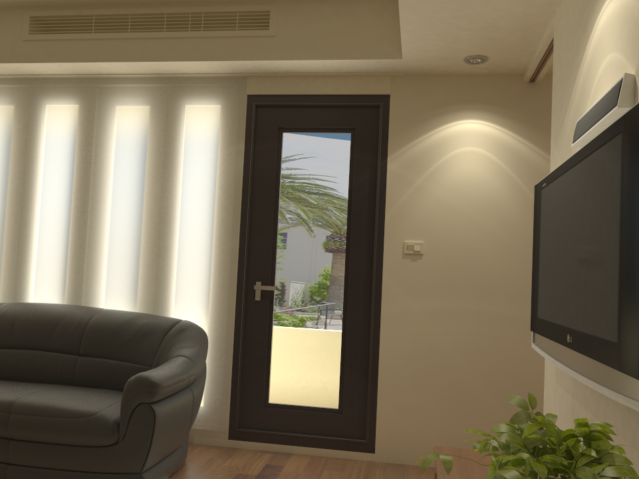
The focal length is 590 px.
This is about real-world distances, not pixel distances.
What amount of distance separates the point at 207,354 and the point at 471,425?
1828mm

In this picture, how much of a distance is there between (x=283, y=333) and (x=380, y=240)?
932 millimetres

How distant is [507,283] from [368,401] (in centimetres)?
120

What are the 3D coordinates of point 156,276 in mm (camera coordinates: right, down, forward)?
(-1159, 265, 4202)

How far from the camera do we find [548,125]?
12.6 ft

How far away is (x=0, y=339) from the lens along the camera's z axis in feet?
12.8

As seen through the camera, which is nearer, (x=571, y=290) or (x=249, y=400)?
(x=571, y=290)

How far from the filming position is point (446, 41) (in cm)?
342

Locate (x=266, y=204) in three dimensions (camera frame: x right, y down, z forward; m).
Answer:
(-0.37, -0.25, 4.15)

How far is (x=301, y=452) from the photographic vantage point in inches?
156

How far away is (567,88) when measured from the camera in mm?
2669

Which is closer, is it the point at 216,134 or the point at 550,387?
the point at 550,387

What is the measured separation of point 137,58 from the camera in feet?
13.2

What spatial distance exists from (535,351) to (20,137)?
398cm

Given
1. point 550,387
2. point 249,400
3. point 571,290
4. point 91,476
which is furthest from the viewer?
point 249,400

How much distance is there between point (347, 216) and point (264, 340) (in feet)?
3.37

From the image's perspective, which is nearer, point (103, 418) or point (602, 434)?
point (602, 434)

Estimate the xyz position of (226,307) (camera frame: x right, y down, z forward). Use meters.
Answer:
(-0.65, 0.47, 4.10)

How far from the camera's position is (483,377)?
381 centimetres

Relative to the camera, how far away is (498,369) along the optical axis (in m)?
3.80

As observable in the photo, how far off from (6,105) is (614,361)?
4.51 m

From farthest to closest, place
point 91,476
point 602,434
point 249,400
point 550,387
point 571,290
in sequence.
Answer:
1. point 249,400
2. point 91,476
3. point 550,387
4. point 571,290
5. point 602,434

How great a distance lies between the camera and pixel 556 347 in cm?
225
